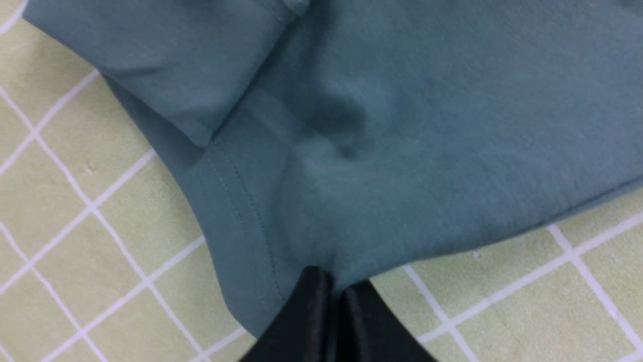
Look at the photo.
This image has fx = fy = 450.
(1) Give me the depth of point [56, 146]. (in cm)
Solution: About 19.1 cm from the camera.
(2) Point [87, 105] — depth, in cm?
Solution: Roughly 18.4 cm.
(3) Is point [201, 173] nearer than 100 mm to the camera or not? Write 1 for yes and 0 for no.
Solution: 0
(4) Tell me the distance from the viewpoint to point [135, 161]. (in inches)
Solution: The camera is 7.2 in from point [135, 161].
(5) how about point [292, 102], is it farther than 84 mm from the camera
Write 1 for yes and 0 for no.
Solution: 1
